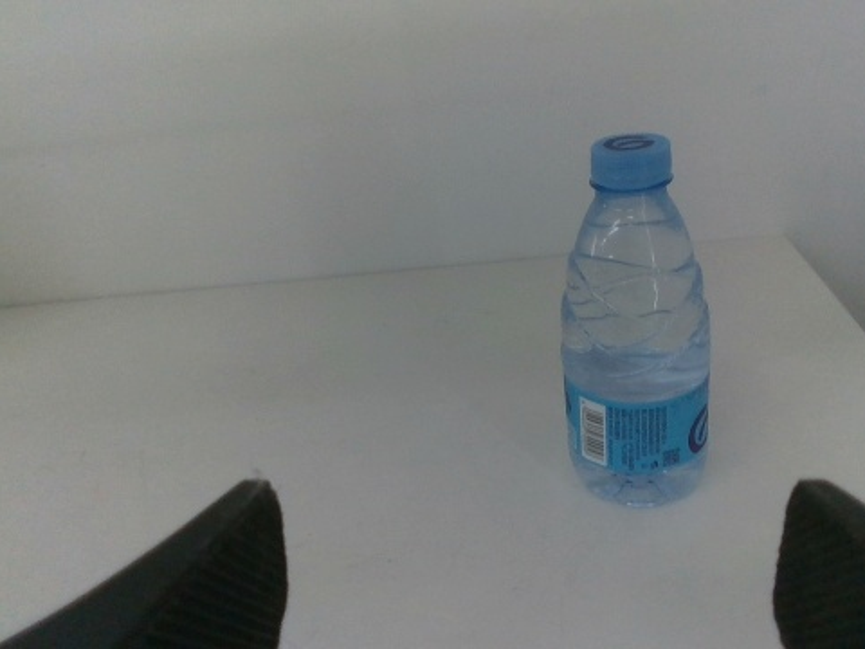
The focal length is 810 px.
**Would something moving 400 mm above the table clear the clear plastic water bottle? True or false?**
True.

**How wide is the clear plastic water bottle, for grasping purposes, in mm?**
~62 mm.

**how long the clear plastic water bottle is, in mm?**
~168 mm.

